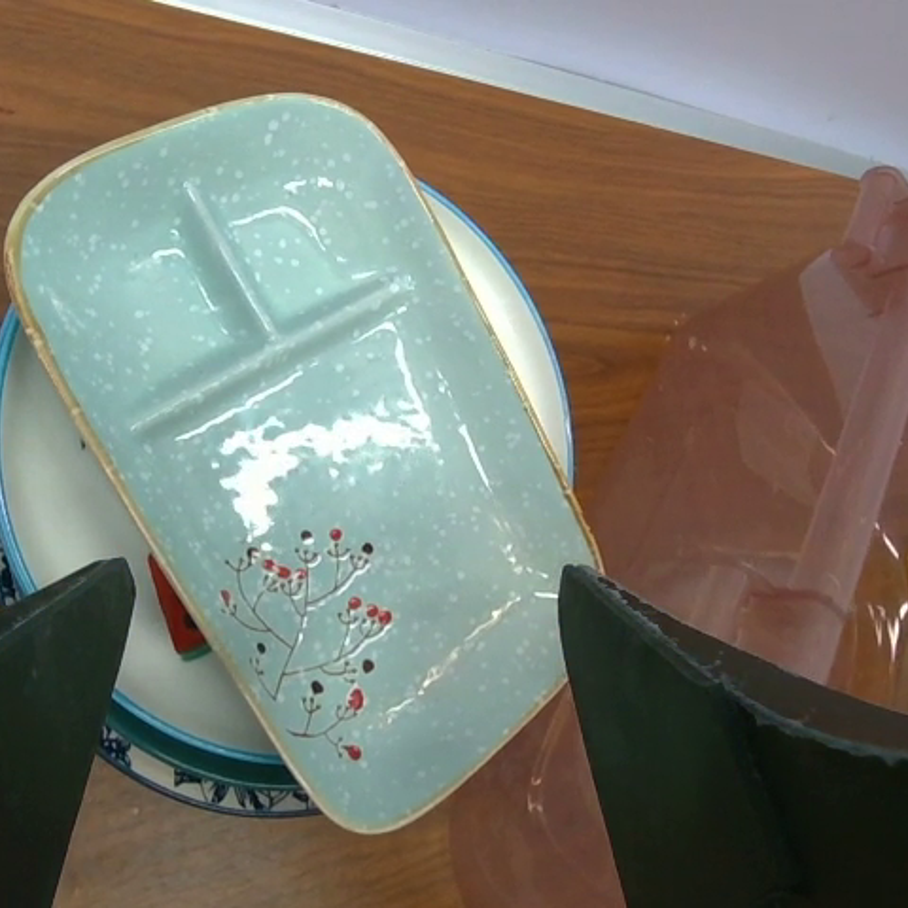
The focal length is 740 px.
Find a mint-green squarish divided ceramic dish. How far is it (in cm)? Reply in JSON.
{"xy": [250, 313], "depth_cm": 22.9}
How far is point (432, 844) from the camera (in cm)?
29.6
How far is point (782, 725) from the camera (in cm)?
7.1
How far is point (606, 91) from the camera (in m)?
0.437
